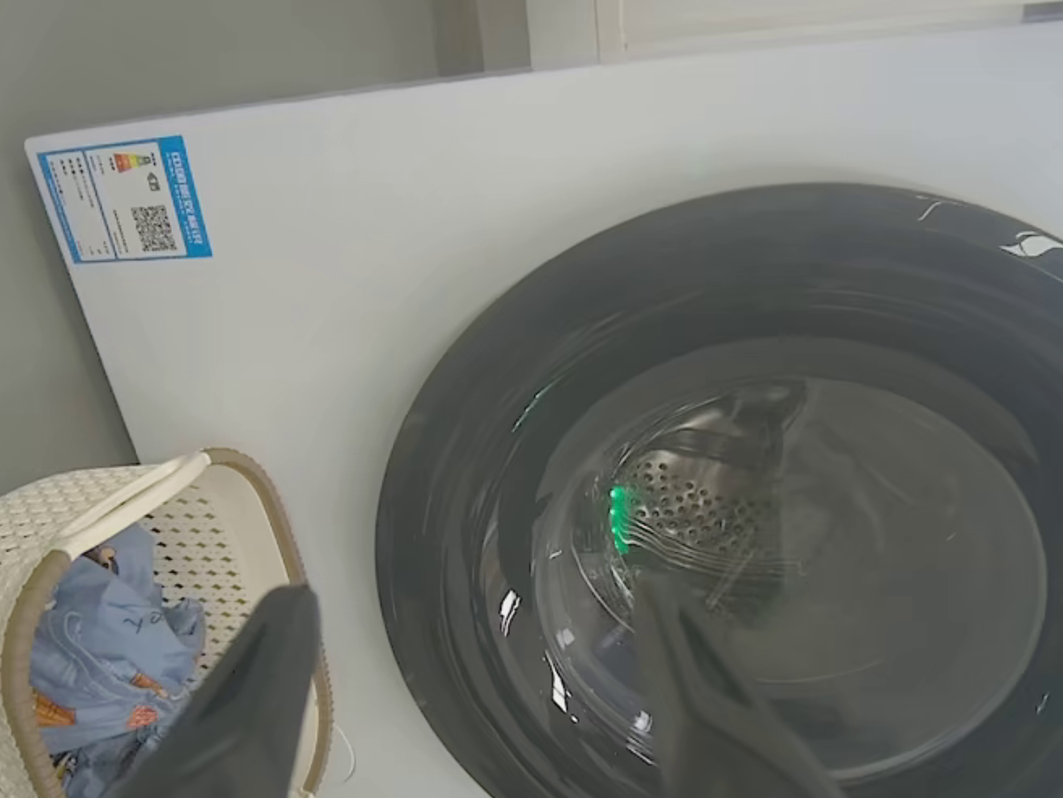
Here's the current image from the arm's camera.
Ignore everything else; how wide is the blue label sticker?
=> 6.5 cm
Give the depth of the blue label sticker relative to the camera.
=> 44.6 cm
